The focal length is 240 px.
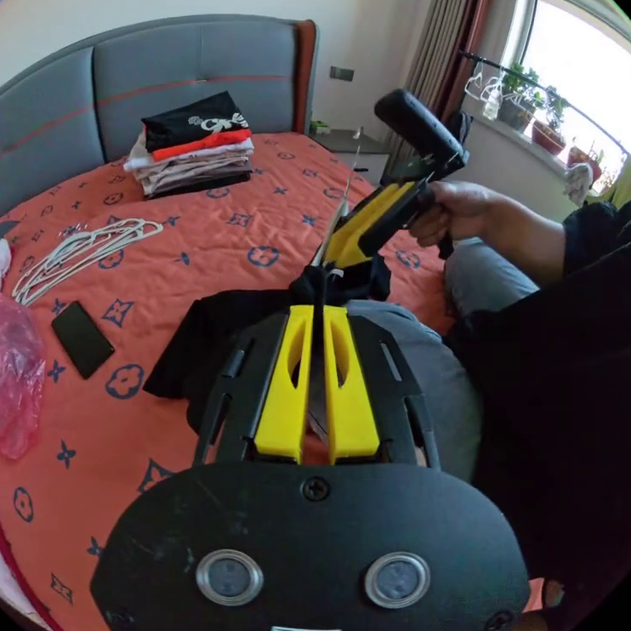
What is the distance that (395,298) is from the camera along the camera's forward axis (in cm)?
48.4

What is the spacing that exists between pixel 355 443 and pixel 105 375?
421mm

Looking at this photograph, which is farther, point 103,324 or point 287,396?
point 103,324

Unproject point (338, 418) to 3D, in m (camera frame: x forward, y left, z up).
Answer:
(0.070, -0.007, -0.032)

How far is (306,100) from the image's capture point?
0.859 meters

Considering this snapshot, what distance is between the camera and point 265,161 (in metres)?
0.747

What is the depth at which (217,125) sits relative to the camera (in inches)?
19.43

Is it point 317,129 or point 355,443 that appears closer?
point 355,443

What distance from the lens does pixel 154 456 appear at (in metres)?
0.249

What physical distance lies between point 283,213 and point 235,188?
19.4 cm

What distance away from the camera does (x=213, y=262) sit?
1.491 feet

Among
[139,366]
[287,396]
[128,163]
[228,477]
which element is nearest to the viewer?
[228,477]

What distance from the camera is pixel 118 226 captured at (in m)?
0.449

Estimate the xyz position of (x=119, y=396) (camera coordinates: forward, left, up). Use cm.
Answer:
(27.8, 29.6, -12.8)

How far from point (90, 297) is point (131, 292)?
4.03 inches

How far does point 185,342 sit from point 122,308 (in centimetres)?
16.4

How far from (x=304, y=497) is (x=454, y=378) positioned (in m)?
0.230

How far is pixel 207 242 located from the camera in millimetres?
481

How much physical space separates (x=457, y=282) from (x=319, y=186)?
49.9cm

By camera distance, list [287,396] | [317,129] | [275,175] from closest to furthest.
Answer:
1. [287,396]
2. [275,175]
3. [317,129]

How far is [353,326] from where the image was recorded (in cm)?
10.6

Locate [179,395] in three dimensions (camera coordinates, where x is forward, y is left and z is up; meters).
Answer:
(0.302, 0.194, -0.117)

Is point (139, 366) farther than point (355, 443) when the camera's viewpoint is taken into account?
Yes
